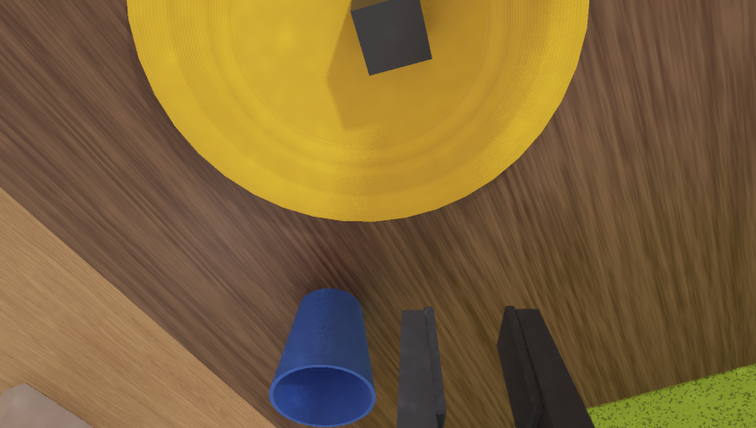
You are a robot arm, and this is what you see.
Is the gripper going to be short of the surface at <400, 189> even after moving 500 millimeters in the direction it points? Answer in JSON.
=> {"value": false}
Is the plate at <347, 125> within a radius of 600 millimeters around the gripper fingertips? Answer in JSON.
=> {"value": true}
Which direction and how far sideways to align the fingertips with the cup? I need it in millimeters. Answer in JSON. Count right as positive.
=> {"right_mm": -58}
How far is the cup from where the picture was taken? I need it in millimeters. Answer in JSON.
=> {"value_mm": 392}
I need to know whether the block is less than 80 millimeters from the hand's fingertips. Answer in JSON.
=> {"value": false}
